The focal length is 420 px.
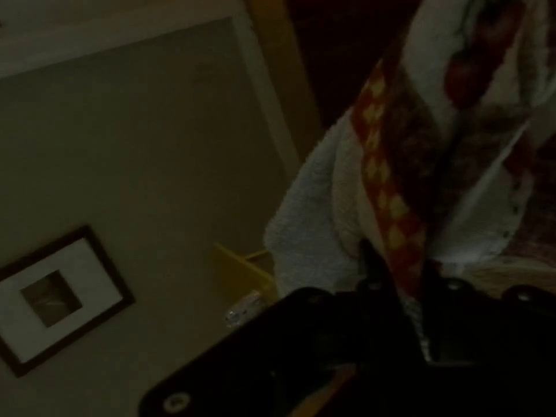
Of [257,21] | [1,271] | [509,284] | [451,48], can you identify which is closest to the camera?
[451,48]

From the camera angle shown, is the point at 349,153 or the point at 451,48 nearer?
the point at 451,48

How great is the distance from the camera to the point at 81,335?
149.2 centimetres

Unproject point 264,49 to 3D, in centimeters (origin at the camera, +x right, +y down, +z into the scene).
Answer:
(-5.4, -66.8, 180.0)

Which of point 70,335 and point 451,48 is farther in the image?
point 70,335

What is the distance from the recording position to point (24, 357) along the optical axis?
1.401 metres

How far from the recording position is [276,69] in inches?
70.55

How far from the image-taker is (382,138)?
14.2 centimetres

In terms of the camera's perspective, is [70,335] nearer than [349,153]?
No

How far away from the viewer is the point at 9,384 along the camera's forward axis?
138.8 cm

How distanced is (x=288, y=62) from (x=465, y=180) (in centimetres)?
168.4

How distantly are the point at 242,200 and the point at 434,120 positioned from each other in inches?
66.56

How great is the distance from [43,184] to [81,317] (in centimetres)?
45.5

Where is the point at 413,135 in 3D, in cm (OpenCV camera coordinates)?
(4.4, -2.4, 13.3)

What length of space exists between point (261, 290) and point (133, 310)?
59.4cm

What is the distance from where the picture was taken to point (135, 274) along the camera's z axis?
158.3 cm

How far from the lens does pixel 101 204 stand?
4.938 feet

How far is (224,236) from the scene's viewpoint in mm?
1772

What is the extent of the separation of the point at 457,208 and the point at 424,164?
1.8 cm

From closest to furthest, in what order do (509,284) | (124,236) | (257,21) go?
(509,284)
(124,236)
(257,21)

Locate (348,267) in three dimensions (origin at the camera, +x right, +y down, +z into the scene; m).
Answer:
(0.030, 0.025, 0.176)

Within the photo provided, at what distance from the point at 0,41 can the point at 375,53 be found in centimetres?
137.4

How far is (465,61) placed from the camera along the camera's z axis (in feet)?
0.403
